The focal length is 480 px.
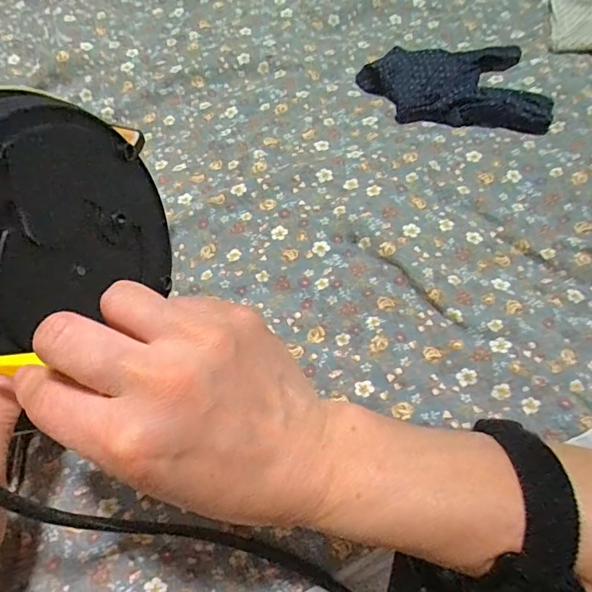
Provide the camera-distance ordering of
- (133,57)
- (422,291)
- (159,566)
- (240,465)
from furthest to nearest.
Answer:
(133,57)
(422,291)
(159,566)
(240,465)

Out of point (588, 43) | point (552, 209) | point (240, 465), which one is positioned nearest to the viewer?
point (240, 465)

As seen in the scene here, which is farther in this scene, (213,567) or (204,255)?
(204,255)

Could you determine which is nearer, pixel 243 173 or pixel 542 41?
pixel 243 173

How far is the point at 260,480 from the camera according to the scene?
7.05 inches

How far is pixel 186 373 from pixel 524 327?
9.41 inches

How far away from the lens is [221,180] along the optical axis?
0.401 metres

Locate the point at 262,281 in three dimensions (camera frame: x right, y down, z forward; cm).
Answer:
(-2.5, -1.1, 35.0)

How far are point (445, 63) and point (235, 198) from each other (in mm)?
229

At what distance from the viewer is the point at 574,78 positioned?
0.410 m

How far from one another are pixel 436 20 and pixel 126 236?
0.392 metres

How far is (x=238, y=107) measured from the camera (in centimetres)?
44.5

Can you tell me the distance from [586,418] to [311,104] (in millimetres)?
330

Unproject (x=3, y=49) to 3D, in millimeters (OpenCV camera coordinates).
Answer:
(-317, -267, 518)

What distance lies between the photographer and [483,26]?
1.554ft

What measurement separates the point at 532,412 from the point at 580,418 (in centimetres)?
3.0

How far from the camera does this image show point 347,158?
379 millimetres

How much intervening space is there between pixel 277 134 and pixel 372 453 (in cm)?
30.5

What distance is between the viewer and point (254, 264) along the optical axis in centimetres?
35.5

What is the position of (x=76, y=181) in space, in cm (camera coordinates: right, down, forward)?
(-12.7, -6.6, 27.6)

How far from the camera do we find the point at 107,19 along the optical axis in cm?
51.5

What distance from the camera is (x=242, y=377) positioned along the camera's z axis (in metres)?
0.182

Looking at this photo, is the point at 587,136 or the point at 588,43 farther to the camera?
the point at 588,43
